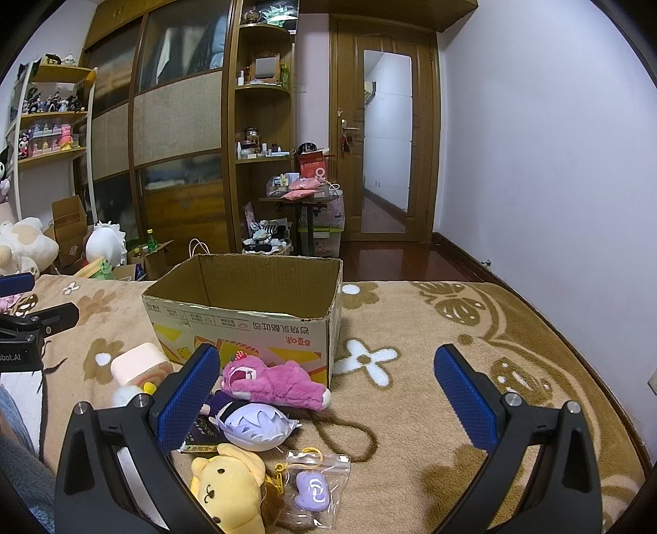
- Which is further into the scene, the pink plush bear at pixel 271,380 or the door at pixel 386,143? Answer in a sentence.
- The door is the more distant one.
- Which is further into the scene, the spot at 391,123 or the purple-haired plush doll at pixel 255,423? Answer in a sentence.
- The spot at 391,123 is the more distant one.
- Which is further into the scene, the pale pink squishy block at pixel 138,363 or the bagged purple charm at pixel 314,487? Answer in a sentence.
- The pale pink squishy block is the more distant one.
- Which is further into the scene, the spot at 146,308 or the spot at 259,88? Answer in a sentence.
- The spot at 259,88 is the more distant one.
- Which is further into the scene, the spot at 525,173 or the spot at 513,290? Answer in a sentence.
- The spot at 513,290 is the more distant one.
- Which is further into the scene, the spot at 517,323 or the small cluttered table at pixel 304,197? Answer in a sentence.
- The small cluttered table at pixel 304,197 is the more distant one.
